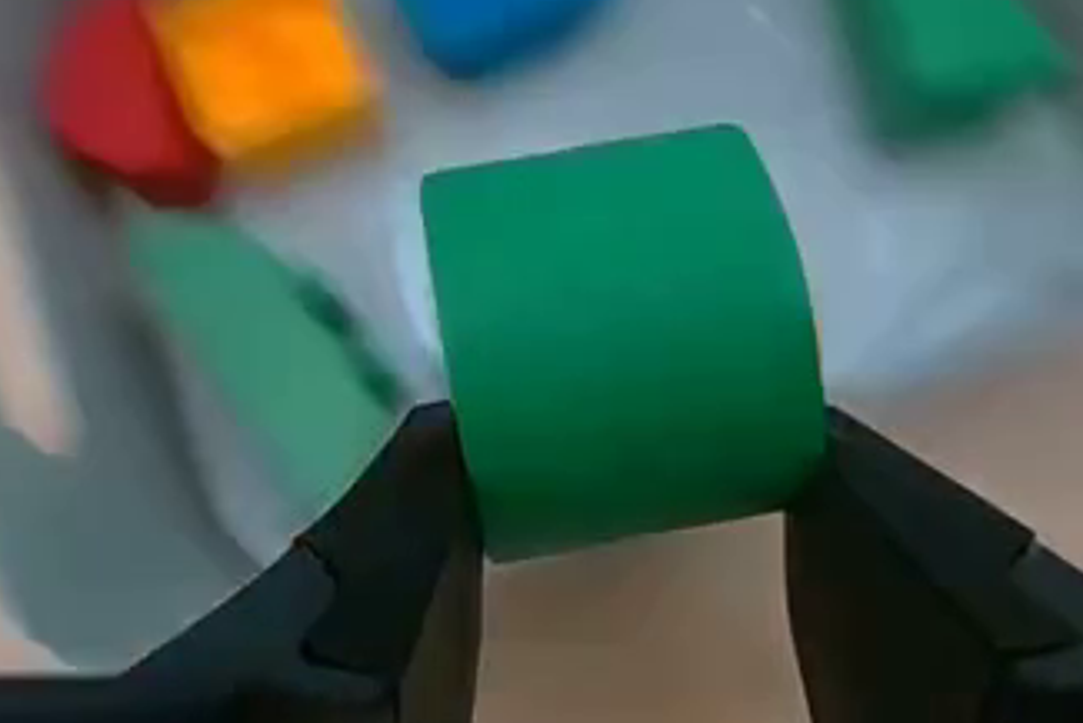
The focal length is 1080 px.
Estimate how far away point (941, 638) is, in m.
0.07
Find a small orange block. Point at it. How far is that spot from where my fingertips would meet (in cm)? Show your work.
Where the fingertips would meet: at (612, 479), depth: about 11.0 cm
Small orange block: at (254, 34), depth: about 19.4 cm
Forward = object depth - fingertip depth = 19.4 - 11.0 = 8.4 cm
Right of the fingertips: about -5.6 cm
Down from the fingertips: about -6.5 cm
Distance = sqrt(forward^2 + right^2 + down^2) = sqrt(8.4^2 + (-5.6)^2 + (-6.5)^2) = 12.0 cm
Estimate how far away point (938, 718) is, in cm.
6.9
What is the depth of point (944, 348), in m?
0.20
